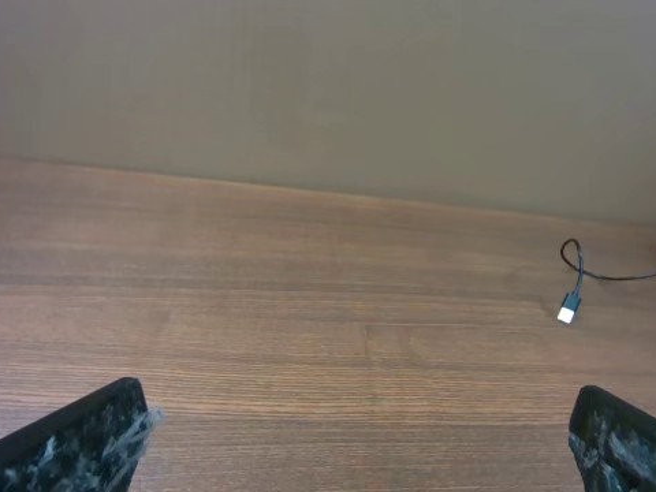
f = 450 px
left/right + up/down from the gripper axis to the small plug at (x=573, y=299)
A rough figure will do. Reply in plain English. The gripper should go 21 cm right and 17 cm down.
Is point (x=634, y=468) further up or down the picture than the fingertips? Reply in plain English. In the picture, point (x=634, y=468) appears further down.
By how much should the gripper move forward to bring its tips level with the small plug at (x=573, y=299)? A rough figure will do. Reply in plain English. 31 cm in the pointing direction.
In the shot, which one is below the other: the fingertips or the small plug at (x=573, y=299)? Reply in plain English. In the shot, the fingertips are below the small plug at (x=573, y=299).
